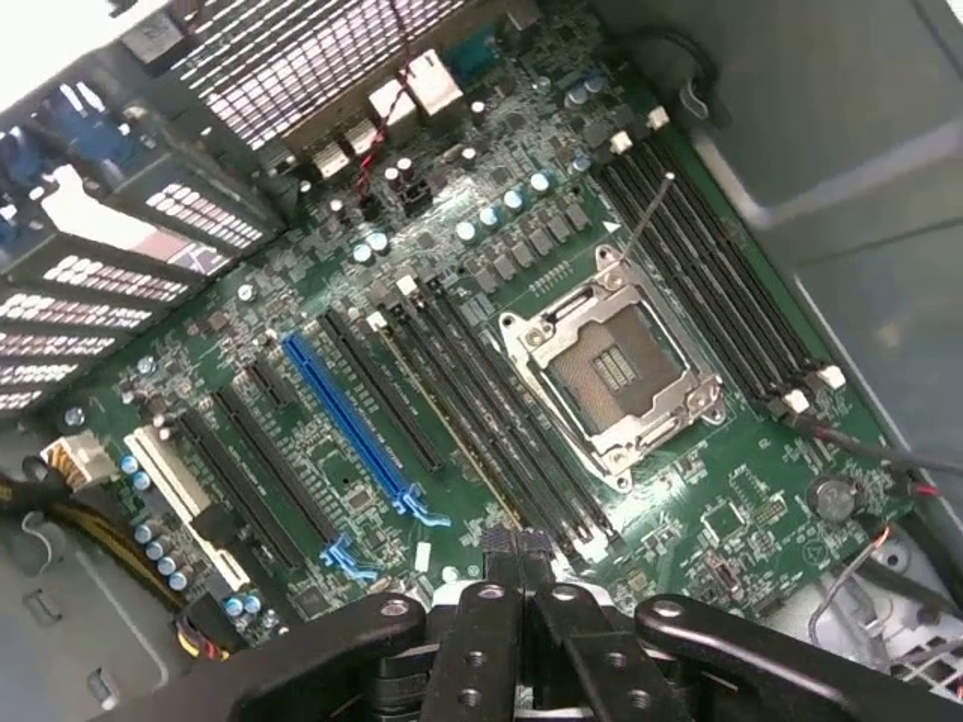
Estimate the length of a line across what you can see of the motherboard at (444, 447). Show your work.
Actual span ≈ 30.5 cm
Edge pixels: (224, 604), (747, 233)
Span in pixels = √((747 − 224)² + (604 − 233)²) = 641 px
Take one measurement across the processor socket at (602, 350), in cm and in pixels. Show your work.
Actual span ≈ 8.2 cm
Edge pixels: (564, 298), (667, 439)
Span in pixels = √((667 − 564)² + (439 − 298)²) = 175 px
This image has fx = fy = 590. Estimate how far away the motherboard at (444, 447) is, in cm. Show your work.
Distance from the camera = focal length × actual span ÷ span in pixels = 590 × 30.5 ÷ 641 = 28.1 cm
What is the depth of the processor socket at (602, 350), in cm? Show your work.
Distance from the camera = focal length × actual span ÷ span in pixels = 590 × 8.2 ÷ 175 = 27.6 cm
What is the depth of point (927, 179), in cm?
18.3
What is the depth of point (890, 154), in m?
0.189
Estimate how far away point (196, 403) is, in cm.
27.9
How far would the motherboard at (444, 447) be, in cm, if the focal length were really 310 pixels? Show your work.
Distance from the camera = focal length × actual span ÷ span in pixels = 310 × 30.5 ÷ 641 = 14.8 cm
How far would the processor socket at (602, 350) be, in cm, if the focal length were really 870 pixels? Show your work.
Distance from the camera = focal length × actual span ÷ span in pixels = 870 × 8.2 ÷ 175 = 40.8 cm
